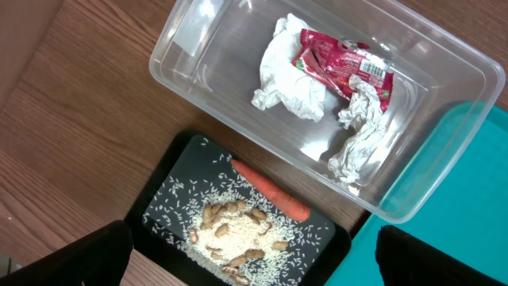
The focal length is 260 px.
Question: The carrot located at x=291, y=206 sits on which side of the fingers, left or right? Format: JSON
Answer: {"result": "right"}

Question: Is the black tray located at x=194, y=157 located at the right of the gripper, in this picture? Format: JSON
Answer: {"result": false}

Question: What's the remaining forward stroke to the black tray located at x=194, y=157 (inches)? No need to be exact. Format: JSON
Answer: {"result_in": 10}

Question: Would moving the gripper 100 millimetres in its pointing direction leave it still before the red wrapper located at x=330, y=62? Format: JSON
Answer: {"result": true}

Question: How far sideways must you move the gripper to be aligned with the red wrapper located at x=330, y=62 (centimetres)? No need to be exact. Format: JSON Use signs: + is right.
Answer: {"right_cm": 9}

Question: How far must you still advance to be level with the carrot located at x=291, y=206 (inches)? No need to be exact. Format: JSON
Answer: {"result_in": 8}

